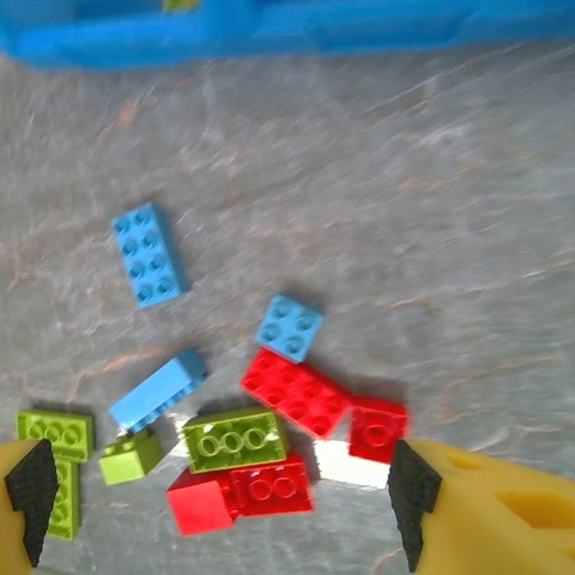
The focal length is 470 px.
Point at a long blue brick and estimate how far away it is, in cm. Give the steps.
Position in the image: (149, 254)
Endpoints: (134, 209), (166, 300)
Size in the image = sqrt((166 - 134)**2 + (300 - 209)**2) = 96 px
Physical size ~ 6.4 cm
Distance from the camera = focal length * physical size / size in the image = 470 * 6.4 / 96 = 31.3 cm
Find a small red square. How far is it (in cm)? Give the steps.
Position in the image: (379, 429)
Endpoints: (371, 460), (383, 400)
Size in the image = sqrt((383 - 371)**2 + (460 - 400)**2) = 61 px
Physical size ~ 3.5 cm
Distance from the camera = focal length * physical size / size in the image = 470 * 3.5 / 61 = 27.0 cm
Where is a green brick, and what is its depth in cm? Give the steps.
Position in the image: (235, 440)
Endpoints: (231, 410), (239, 466)
Size in the image = sqrt((239 - 231)**2 + (466 - 410)**2) = 57 px
Physical size ~ 3.6 cm
Distance from the camera = focal length * physical size / size in the image = 470 * 3.6 / 57 = 29.7 cm
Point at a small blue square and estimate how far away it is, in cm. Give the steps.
Position in the image: (289, 327)
Endpoints: (276, 352), (301, 302)
Size in the image = sqrt((301 - 276)**2 + (352 - 302)**2) = 56 px
Physical size ~ 3.5 cm
Distance from the camera = focal length * physical size / size in the image = 470 * 3.5 / 56 = 29.4 cm
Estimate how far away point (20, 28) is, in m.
0.29
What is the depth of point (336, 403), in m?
0.28
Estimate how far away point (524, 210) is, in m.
0.26
